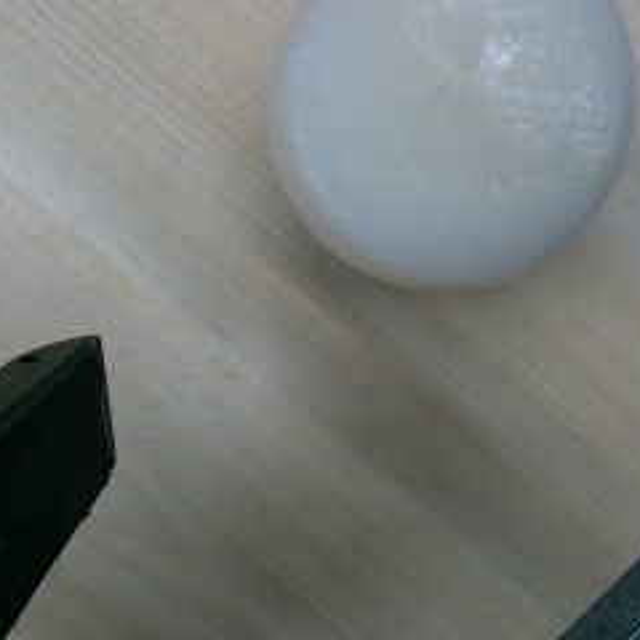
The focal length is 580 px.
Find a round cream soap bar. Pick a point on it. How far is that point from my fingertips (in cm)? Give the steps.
Where the fingertips would meet: pixel (386, 353), depth ~ 11.2 cm
Round cream soap bar: pixel (452, 102), depth ~ 9.5 cm
Ahead = object depth - fingertip depth = 9.5 - 11.2 = -1.7 cm
Right of the fingertips ~ 1.0 cm
Down from the fingertips ~ -4.2 cm
Distance = sqrt(ahead**2 + right**2 + down**2) = sqrt((-1.7)**2 + 1.0**2 + (-4.2)**2) = 4.6 cm
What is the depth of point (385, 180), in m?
0.098
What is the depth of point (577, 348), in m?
0.142
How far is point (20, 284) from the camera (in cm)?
14.1
